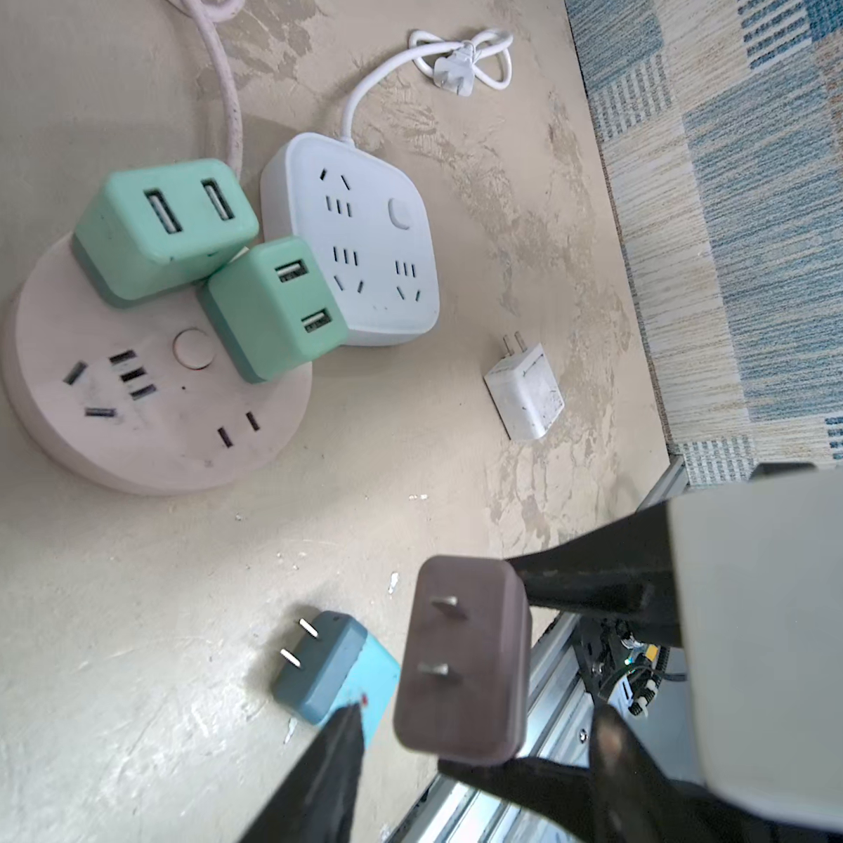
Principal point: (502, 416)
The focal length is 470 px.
How far is the white plug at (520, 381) from the closed-fingertip point along each camera axis (x right, y down, z forward)? Report x, y, z in mm, measured from the fingertips. -> (33, -69, 258)
